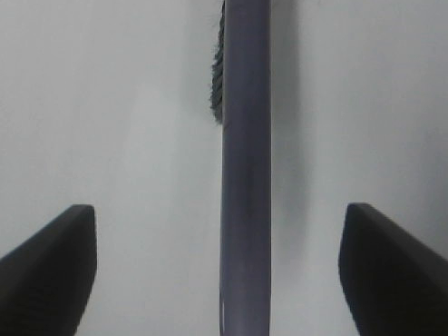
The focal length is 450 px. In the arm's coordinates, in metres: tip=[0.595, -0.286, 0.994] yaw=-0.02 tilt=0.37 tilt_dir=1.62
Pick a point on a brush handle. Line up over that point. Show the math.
Brush handle: pixel (245, 190)
Where the gripper would land: (218, 175)
Gap right in the image ≈ 0.014 m
Gap up in the image ≈ -0.007 m
Image right, in the arm's axes = (cos(yaw), sin(yaw)) = (cos(-0.02), sin(-0.02)) = (1.000, -0.020)
Image up, in the arm's axes = (-sin(yaw), cos(yaw)) = (0.020, 1.000)
Move = gap right · image right + gap up · image up = 0.014 · (1.000, -0.020) + (-0.007) · (0.020, 1.000) = (0.014, -0.007) m
Target = tip + move = (0.595, -0.286) + (0.014, -0.007) = (0.609, -0.293) m
Length of the move = √(0.014² + (-0.007)²) = 0.016 m
Lined up to begin with (within 0.02 m)? 0.016 < 0.02, so yes
